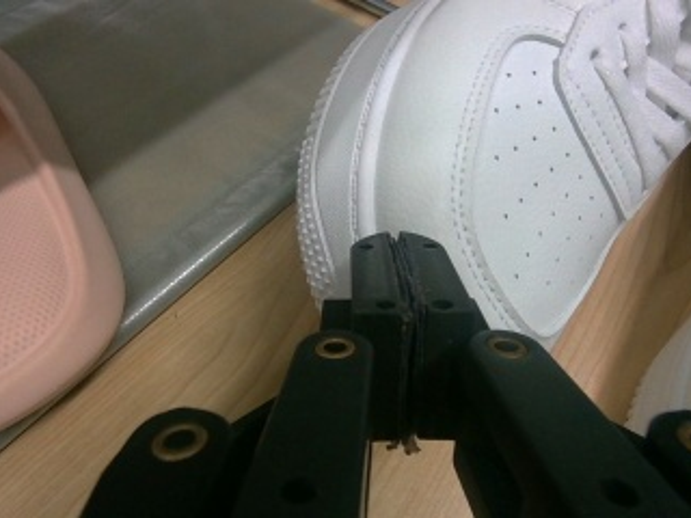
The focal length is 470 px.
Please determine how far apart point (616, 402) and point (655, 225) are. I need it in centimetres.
Close to 9.3 cm.
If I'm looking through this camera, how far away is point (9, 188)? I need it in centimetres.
17.6 cm from the camera.
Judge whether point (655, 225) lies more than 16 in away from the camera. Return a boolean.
False
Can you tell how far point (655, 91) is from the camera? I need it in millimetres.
I'd say 170 mm.
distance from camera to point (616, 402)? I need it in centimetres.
Roughly 17.2 cm from the viewpoint.
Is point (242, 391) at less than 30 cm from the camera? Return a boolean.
True
